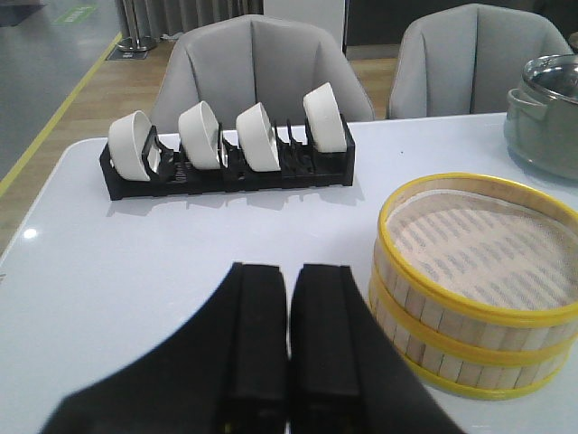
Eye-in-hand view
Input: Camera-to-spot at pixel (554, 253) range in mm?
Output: 467 mm
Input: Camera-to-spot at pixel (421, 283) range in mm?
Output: 405 mm
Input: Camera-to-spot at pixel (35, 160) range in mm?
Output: 2334 mm
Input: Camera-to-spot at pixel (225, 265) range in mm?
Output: 601 mm
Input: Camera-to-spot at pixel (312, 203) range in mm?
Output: 707 mm
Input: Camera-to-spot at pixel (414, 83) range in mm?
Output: 1005 mm
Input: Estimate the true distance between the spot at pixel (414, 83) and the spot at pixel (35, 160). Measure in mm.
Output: 2089 mm
